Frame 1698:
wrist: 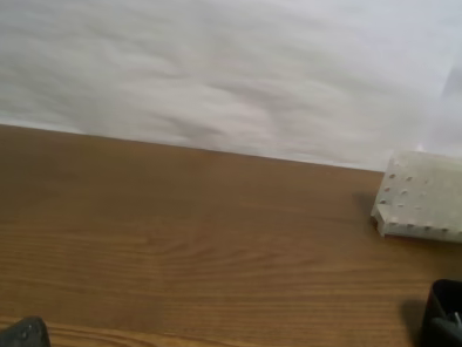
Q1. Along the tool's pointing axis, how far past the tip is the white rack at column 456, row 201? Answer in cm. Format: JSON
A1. {"estimate_cm": 35.1}

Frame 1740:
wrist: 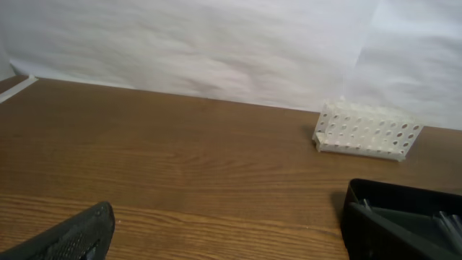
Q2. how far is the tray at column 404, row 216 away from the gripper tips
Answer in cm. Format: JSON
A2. {"estimate_cm": 37.1}

